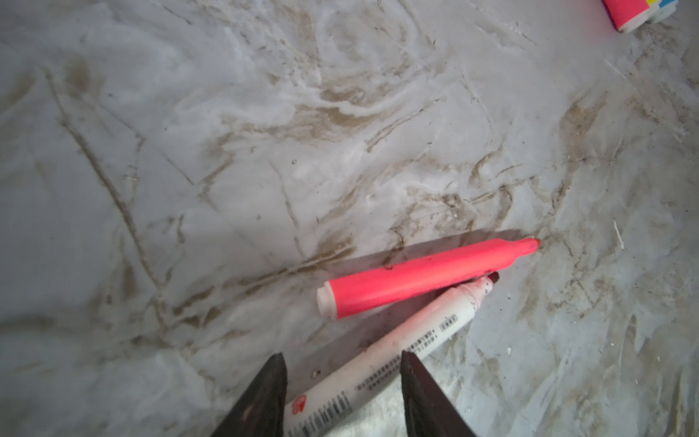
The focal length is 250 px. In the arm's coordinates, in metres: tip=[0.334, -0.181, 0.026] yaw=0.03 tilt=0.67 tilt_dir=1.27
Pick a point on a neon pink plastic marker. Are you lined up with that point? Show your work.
Neon pink plastic marker: at (355, 293)
Spot straight below the gripper: (343, 372)
Offset right in the picture ≈ 0.006 m
Offset up in the picture ≈ 0.027 m
Picture right, in the arm's axes = (cos(yaw), sin(yaw)) = (cos(0.03), sin(0.03)) = (1.000, 0.030)
Picture up, in the arm's axes = (-sin(yaw), cos(yaw)) = (-0.030, 1.000)
Move = offset right × picture right + offset up × picture up = 0.006 × (1.000, 0.030) + 0.027 × (-0.030, 1.000) = (0.005, 0.027) m
New position = tip + move = (0.334, -0.181) + (0.005, 0.027) = (0.339, -0.154) m
Length of the move = √(0.005² + 0.027²) = 0.027 m
Lined up (within 0.02 m)? 0.027 ≥ 0.02, so no
